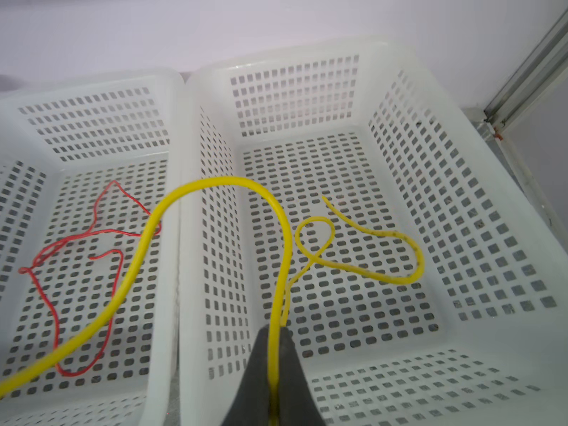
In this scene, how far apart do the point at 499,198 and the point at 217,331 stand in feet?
0.781

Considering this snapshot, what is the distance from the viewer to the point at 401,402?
16.5 centimetres

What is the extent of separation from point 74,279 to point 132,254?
6.9 cm

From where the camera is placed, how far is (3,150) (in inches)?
10.91

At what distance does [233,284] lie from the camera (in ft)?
0.734

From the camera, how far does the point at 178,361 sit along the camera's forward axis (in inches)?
5.88

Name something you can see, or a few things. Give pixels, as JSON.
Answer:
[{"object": "long yellow wire", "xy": [223, 180]}]

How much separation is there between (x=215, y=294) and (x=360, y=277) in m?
0.156

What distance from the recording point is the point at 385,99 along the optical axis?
309 millimetres

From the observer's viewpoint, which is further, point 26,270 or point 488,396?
point 26,270

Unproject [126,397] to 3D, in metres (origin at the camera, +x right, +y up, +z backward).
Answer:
(-0.142, -0.155, -0.214)

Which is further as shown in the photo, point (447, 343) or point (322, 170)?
point (322, 170)

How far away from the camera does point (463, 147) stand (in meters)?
0.221

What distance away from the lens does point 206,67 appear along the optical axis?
27.3cm

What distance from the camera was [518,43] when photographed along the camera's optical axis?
316 millimetres

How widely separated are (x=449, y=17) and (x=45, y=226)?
0.562 metres

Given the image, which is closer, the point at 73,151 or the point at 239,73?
the point at 239,73

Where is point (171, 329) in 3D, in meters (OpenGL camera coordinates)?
(-0.072, -0.070, -0.152)
